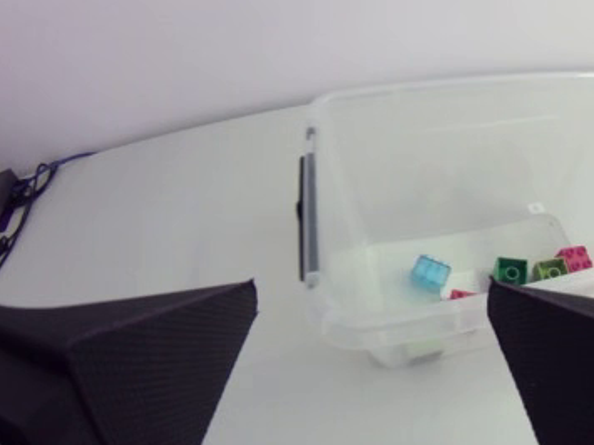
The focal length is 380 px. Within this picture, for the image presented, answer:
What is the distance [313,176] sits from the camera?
0.803 ft

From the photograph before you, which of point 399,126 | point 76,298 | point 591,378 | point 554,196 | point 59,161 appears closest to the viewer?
point 591,378

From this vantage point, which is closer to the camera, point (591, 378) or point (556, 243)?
point (591, 378)

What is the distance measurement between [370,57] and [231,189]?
0.280 metres

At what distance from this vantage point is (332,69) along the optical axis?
53.7 centimetres

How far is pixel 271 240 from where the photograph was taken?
0.433 m

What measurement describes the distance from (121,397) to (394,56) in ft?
1.851

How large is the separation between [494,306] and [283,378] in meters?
0.276

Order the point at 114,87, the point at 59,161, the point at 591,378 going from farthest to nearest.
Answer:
the point at 59,161, the point at 114,87, the point at 591,378

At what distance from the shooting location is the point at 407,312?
0.167 metres

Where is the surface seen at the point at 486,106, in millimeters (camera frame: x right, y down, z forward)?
(151, -94, 269)

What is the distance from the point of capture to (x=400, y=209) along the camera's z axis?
355mm

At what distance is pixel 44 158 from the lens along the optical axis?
2.163ft

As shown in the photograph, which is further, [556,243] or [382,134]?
[556,243]

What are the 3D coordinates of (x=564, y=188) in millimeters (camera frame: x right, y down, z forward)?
(276, -32, 323)

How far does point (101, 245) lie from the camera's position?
493 millimetres

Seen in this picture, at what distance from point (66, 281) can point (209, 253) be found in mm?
239

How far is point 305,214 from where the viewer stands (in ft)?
0.724

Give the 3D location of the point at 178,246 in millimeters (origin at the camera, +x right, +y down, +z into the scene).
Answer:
(-149, 31, 458)

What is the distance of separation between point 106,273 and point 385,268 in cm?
35.7

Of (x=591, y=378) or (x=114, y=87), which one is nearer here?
(x=591, y=378)

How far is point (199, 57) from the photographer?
0.517m

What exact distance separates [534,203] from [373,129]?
0.664 feet
